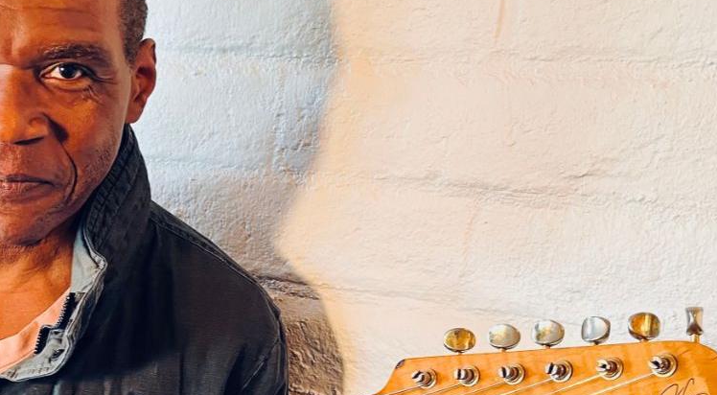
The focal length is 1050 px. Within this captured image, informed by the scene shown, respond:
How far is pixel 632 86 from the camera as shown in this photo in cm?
92

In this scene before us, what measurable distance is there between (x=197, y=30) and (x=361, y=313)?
1.13 feet

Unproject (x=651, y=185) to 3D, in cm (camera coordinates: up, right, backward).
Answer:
(1, 24, -92)

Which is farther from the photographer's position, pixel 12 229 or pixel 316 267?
pixel 316 267

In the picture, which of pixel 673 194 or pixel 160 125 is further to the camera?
pixel 160 125

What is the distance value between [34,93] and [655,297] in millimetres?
551

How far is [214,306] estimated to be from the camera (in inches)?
39.3

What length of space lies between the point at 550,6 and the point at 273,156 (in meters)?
0.31

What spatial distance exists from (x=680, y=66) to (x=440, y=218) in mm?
245

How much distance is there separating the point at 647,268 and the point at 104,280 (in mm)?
470

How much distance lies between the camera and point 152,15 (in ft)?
3.71

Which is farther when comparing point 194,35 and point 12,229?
point 194,35

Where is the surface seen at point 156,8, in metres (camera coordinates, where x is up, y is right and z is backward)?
(0.20, -0.22, -1.13)

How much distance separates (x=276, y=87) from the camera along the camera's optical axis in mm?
1069

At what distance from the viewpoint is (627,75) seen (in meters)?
0.92

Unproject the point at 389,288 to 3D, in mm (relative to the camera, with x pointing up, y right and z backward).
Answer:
(-89, 30, -1034)

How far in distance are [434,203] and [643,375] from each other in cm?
37

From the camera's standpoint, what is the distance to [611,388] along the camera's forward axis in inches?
26.8

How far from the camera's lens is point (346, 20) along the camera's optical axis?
103cm

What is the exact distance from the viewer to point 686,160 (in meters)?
0.91

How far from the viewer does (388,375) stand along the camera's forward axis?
104 cm
